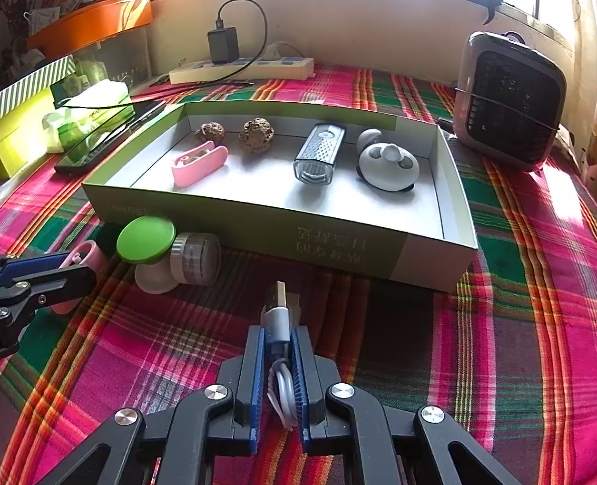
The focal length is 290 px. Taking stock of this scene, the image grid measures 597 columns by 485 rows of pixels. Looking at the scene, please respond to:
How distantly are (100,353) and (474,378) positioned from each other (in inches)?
7.44

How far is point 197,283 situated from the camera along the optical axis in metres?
0.137

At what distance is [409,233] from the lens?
0.123m

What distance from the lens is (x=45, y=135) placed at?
0.268 m

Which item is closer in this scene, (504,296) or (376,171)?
(504,296)

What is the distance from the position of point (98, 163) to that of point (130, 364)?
0.240 metres

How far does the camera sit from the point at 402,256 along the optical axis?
134 millimetres

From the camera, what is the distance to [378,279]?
0.152 metres

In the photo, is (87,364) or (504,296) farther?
(504,296)

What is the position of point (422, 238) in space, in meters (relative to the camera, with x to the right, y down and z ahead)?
(0.055, -0.002, 0.123)

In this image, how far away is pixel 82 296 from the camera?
0.428 feet

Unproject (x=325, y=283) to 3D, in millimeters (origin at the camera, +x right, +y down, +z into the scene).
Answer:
(14, 21, 150)

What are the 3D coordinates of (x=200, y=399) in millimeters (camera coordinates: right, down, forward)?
(-27, 44, 71)

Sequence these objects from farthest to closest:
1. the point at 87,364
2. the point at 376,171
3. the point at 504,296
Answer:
the point at 376,171
the point at 504,296
the point at 87,364

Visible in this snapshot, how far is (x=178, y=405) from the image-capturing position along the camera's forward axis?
0.066 m

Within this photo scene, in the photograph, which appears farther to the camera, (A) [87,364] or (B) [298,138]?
(B) [298,138]

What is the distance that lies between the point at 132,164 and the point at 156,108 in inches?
6.52

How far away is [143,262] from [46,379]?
9.4 cm

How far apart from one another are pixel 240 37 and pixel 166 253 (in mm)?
544

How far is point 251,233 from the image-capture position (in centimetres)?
14.9

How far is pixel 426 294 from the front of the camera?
0.477 ft

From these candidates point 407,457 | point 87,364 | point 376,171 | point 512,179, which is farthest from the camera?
point 512,179

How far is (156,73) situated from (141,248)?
630mm
